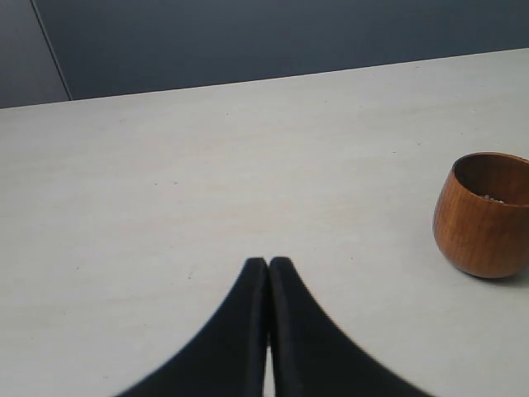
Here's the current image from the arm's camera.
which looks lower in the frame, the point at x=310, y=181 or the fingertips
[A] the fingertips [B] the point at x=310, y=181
A
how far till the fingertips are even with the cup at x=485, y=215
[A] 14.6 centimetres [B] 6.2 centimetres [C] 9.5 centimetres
A
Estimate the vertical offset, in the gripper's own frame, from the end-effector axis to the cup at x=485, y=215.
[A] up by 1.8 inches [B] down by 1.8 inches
B
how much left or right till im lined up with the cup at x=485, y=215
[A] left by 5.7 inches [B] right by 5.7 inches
B
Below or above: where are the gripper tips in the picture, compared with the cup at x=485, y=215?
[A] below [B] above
A
